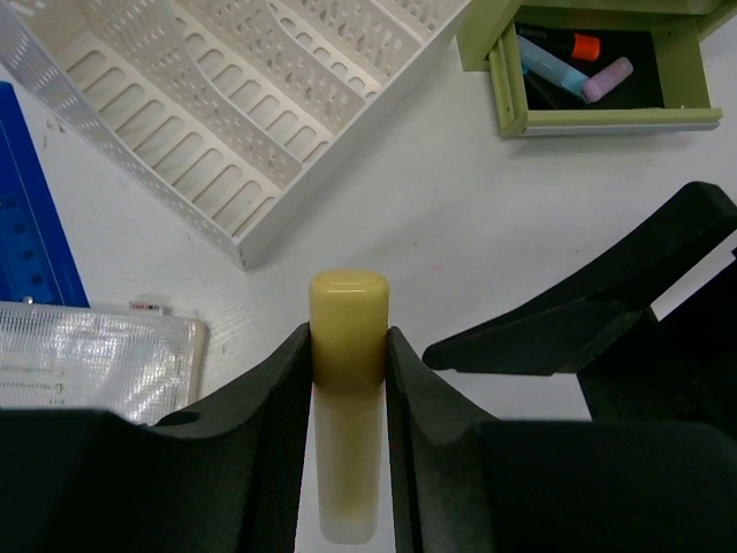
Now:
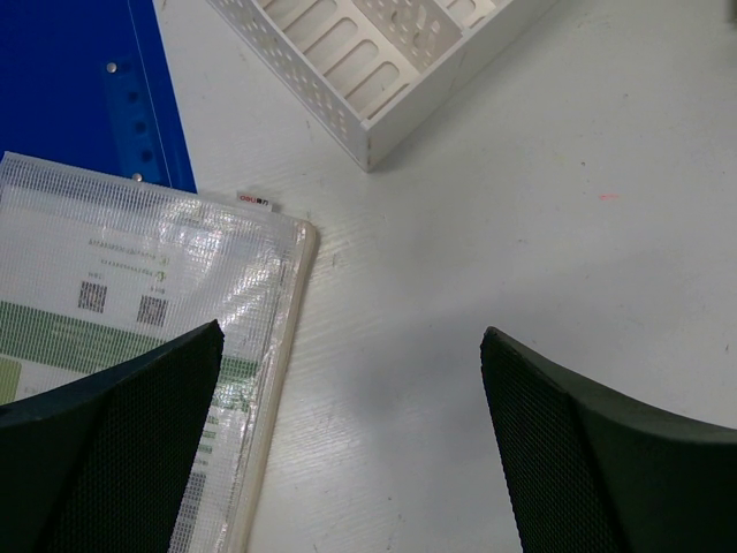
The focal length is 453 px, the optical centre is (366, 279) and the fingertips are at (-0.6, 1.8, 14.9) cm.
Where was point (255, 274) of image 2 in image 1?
[153, 371]
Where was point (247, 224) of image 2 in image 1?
[141, 329]
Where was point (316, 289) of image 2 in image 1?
[210, 376]
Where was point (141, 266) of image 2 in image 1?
[38, 382]
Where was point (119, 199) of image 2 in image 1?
[11, 323]
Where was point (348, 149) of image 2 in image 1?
[225, 253]
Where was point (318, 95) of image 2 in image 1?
[193, 217]
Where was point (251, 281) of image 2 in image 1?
[150, 379]
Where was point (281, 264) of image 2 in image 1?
[176, 359]
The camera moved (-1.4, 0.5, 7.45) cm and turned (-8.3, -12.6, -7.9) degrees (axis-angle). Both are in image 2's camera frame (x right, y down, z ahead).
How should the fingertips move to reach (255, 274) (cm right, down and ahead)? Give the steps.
Match in image 1: (153, 371)
Lens distortion: small
With the camera's turn undone = (153, 371) rotated by (8.3, 12.6, 7.9) degrees = (262, 279)
Shift in x = 262 - 255 = 7 px, too small to triangulate
Estimated depth ≈ 32.3 cm
Right of the camera = (x - centre x) * depth / focal length = (255 - 366) * 32.3 / 453 = -7.9 cm
Down from the camera = (y - centre y) * depth / focal length = (274 - 279) * 32.3 / 453 = -0.4 cm
From the fingertips = (right, down, depth) - fingertips = (-7.9, -0.4, 32.3) - (-0.6, 1.8, 14.9) = (-7.3, -2.2, 17.4) cm
Between the fingers? no
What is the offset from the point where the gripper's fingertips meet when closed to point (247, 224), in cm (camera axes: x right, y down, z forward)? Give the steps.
Match in image 1: (141, 329)
Lens distortion: small, but the shift is too small to rely on once the turn is undone
Estimated depth ≈ 32.2 cm
Right of the camera ≈ -8.6 cm
Down from the camera ≈ -4.0 cm
From the fingertips = (right, down, depth) - fingertips = (-8.6, -4.0, 32.2) - (-0.6, 1.8, 14.9) = (-8.0, -5.8, 17.3) cm
Between the fingers? no
